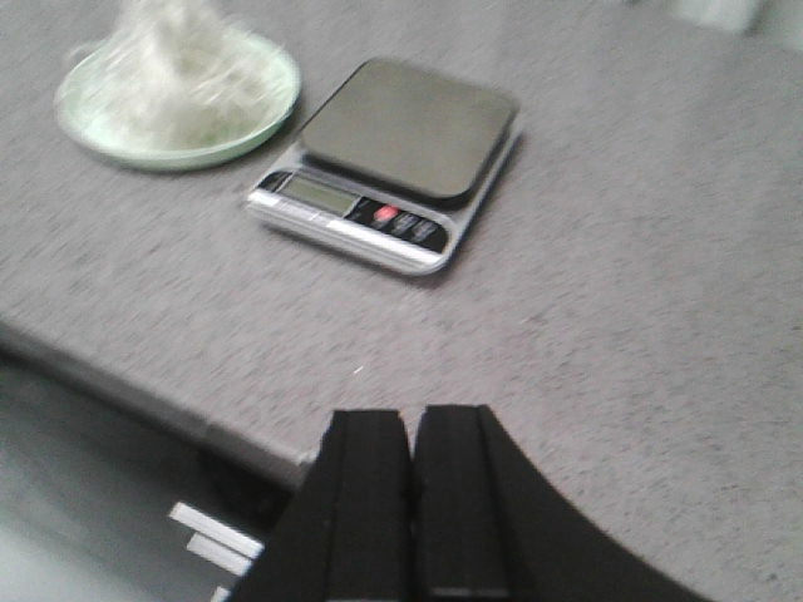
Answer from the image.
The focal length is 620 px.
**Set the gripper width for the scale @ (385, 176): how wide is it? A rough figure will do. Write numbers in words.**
one hundred forty-two millimetres

